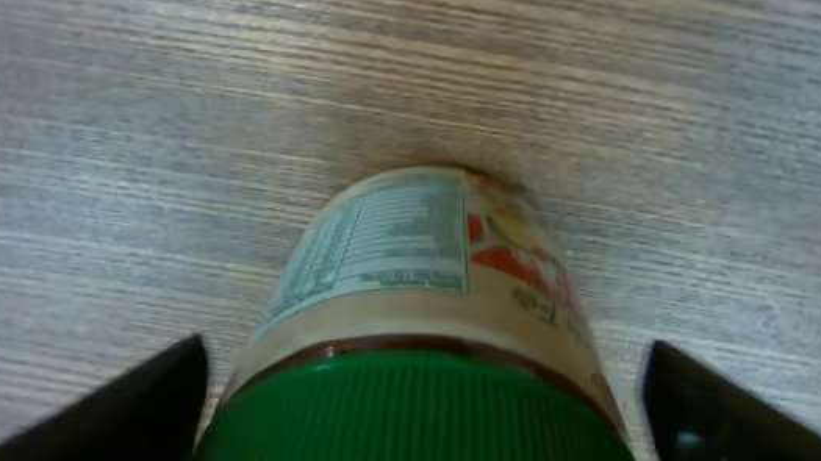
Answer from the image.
What translation, sideways and vertical only, points the jaws at the green-lidded jar at [421, 358]? In millimetres, please. Leave out the unit. Use signs: + is left and up.
Answer: [0, 26]
Please report the distance between the lens and the ribbed green lid at [365, 405]. In millimetres, please. Leave out the unit.
Answer: 56
Give the horizontal offset in the image from the fingertips to the ribbed green lid at [365, 405]. In millimetres, please. Leave out the unit. Count left as positive.
Answer: 6
